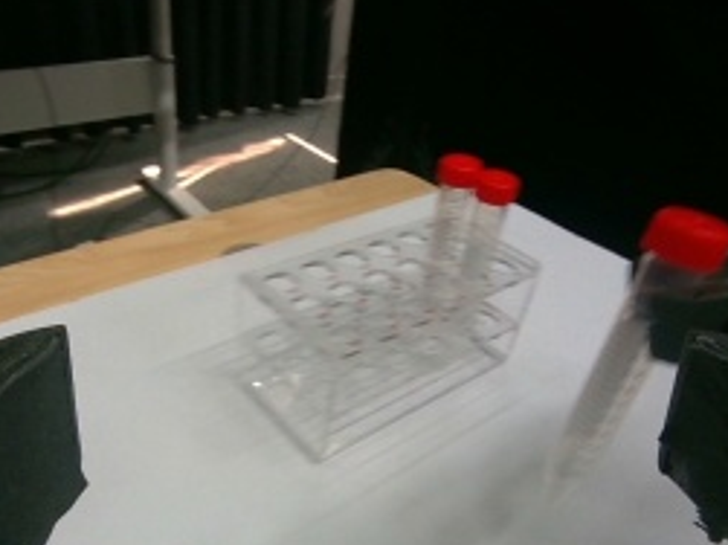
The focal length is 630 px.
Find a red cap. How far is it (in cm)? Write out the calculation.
Position in the image: (688, 236)
Edge pixels: (654, 221), (727, 257)
Size in pixels = √((727 - 654)² + (257 - 221)²) = 81 px
Actual size ≈ 2.1 cm
Depth = focal length × actual size / size in pixels = 630 × 2.1 / 81 = 16.3 cm
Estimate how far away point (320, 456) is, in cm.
32.6
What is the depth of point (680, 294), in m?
0.177
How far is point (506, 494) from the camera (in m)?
0.318
